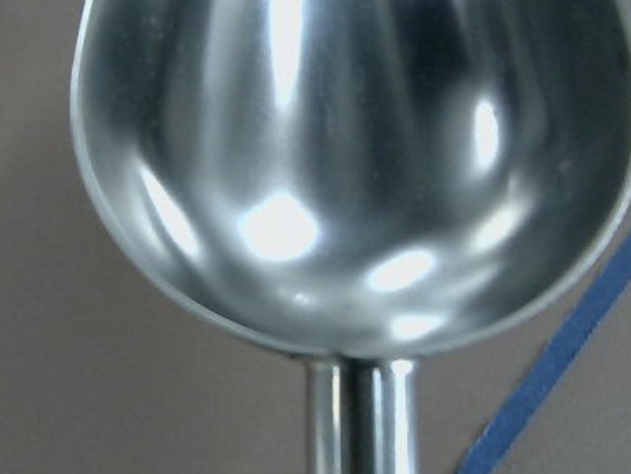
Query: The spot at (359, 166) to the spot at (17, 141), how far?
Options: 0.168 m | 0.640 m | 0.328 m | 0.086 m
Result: 0.168 m
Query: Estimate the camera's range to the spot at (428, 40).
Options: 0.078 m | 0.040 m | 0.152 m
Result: 0.152 m
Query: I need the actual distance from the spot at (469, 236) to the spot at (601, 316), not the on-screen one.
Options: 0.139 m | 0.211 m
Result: 0.139 m
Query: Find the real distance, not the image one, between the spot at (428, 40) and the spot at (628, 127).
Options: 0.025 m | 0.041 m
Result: 0.041 m
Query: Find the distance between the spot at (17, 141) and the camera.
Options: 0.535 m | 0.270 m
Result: 0.270 m
